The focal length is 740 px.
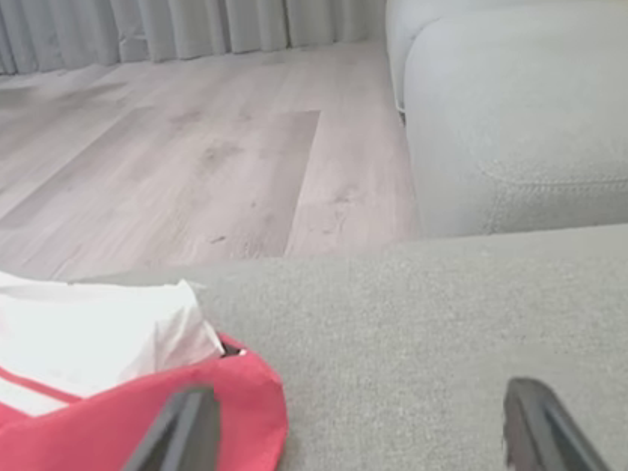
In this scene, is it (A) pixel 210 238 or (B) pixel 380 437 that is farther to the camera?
(A) pixel 210 238

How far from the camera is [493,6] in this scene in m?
1.637

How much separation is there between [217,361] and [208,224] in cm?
138.5

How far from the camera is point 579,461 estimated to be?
3.30 inches

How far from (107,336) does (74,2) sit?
399.6 cm

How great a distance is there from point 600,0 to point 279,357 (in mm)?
1444

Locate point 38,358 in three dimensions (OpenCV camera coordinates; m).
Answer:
(-0.111, 0.050, 0.299)

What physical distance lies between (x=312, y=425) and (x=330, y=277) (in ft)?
0.523

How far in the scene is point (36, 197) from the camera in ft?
6.543

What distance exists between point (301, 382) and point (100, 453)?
10.5 centimetres

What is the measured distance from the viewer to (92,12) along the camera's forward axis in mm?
3958

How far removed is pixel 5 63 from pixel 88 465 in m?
4.224

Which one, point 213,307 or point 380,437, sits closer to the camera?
point 380,437

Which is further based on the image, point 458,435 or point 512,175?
point 512,175

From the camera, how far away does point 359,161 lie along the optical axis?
6.532ft

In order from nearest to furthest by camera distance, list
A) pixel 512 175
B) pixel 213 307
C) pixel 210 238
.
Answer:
pixel 213 307, pixel 512 175, pixel 210 238

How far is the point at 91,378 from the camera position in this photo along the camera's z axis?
281 millimetres

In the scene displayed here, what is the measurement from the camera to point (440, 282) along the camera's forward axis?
42.1cm

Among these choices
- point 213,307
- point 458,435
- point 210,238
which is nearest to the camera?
point 458,435

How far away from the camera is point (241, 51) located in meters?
3.940

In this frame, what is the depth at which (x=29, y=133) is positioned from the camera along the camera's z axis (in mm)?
2724

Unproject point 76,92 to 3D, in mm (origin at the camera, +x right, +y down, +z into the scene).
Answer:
(-1025, -608, 3360)

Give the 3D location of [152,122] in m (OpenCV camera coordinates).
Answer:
(-0.552, -0.381, 2.652)
